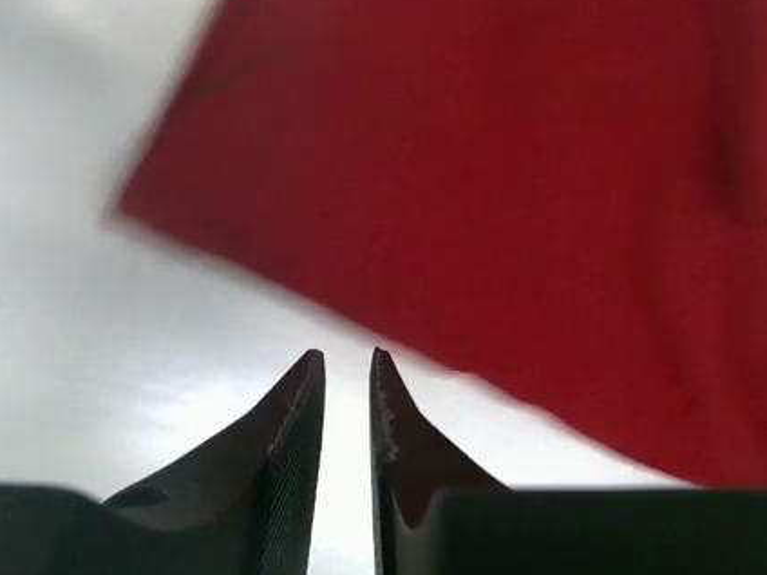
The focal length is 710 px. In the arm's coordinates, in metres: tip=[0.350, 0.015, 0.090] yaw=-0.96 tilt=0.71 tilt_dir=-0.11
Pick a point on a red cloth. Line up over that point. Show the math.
Red cloth: pixel (592, 122)
Going straight down, the gripper lands at: (235, 264)
Error right in the picture ~ 0.130 m
Error up in the picture ~ 0.032 m
Picture right, in the arm's axes = (cos(yaw), sin(yaw)) = (cos(-0.96), sin(-0.96)) = (0.574, -0.819)
Picture up, in the arm's axes = (-sin(yaw), cos(yaw)) = (0.819, 0.574)
Move = error right * picture right + error up * picture up = 0.130 * (0.574, -0.819) + 0.032 * (0.819, 0.574) = (0.101, -0.088) m
Goal = tip + move = (0.350, 0.015) + (0.101, -0.088) = (0.451, -0.073) m
Length of the move = sqrt(0.101**2 + (-0.088)**2) = 0.134 m
Lined up before the move (within 0.02 m)? 0.134 >= 0.02, so no
